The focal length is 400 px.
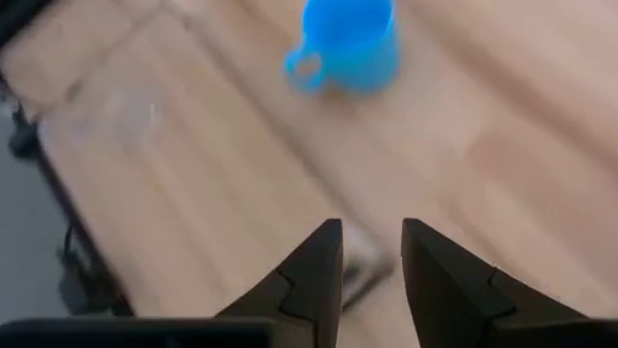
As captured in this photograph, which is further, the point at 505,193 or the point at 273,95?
the point at 273,95

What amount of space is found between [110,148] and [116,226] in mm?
95

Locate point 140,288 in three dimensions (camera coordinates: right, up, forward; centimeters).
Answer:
(-19.2, -13.0, 47.4)

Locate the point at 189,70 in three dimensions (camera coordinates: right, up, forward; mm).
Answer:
(-136, 118, 466)

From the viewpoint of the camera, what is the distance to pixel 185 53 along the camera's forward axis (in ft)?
1.552

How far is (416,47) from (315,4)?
12.6 cm

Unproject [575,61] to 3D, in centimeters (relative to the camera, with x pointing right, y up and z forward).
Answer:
(26.7, 11.3, 37.5)

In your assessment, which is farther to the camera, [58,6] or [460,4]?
[58,6]

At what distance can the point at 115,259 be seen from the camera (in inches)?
19.40

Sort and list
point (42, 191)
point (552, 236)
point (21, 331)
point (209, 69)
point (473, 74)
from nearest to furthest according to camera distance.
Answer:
point (21, 331)
point (552, 236)
point (473, 74)
point (209, 69)
point (42, 191)

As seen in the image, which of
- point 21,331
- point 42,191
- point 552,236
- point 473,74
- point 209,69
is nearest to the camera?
point 21,331

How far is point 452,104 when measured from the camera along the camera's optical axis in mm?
405

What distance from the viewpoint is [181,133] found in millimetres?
450

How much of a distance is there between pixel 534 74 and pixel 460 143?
103 mm

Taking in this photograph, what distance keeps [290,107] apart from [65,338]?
436mm

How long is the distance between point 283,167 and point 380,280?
0.479 ft

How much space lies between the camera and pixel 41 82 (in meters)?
0.603

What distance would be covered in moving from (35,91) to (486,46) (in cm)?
61.5

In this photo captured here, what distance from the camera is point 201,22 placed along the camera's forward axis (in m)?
0.535

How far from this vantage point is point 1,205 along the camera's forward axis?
608 mm

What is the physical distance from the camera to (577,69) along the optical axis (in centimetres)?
37.2

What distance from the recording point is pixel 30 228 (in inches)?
22.72

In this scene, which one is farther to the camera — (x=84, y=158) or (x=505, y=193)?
(x=84, y=158)
